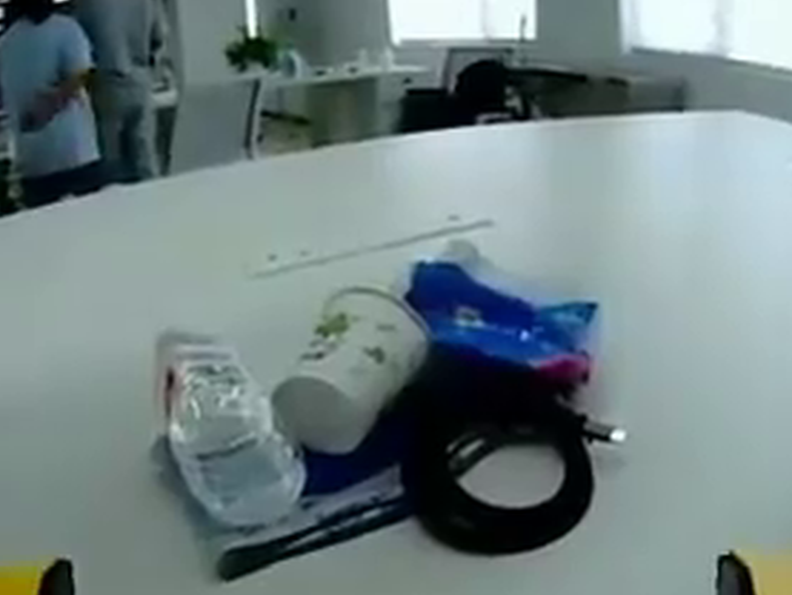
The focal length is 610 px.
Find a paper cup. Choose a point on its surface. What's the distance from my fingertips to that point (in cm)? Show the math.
Where the fingertips would meet: pixel (362, 543), depth ≈ 12.4 cm
Paper cup: pixel (364, 350), depth ≈ 32.2 cm
Ahead = object depth − fingertip depth = 32.2 − 12.4 = 19.8 cm
Right of the fingertips ≈ -0.2 cm
Down from the fingertips ≈ -2.9 cm
Total distance = √(ahead² + right² + down²) = √(19.8² + (-0.2)² + (-2.9)²) = 20.0 cm
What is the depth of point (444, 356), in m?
0.365
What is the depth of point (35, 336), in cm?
51.3
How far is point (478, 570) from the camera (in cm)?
26.0
